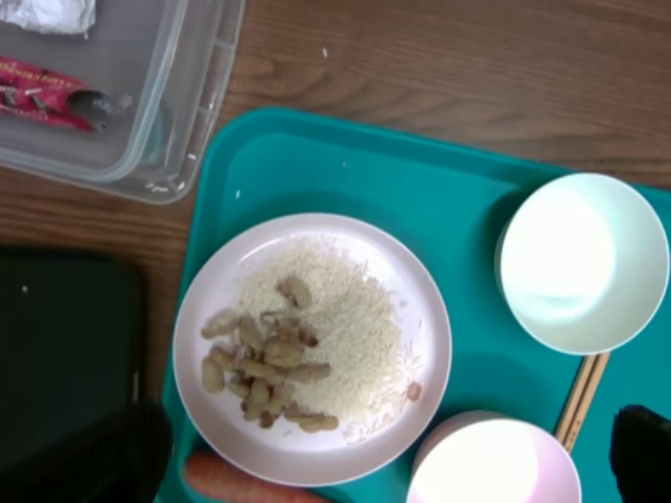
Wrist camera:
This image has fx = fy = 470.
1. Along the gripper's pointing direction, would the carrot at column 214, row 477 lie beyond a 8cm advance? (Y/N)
Y
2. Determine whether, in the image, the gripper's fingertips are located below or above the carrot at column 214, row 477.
above
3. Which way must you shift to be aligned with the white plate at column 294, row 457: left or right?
left
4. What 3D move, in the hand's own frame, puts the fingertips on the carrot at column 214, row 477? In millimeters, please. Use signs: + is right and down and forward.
-117, 192, 139
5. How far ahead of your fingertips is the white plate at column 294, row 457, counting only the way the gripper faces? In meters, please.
0.161
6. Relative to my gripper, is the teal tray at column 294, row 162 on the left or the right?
left
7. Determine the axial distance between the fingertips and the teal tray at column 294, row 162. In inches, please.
9.9
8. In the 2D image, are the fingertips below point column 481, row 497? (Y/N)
N
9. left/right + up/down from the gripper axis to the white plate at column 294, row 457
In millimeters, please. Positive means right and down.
-68, 199
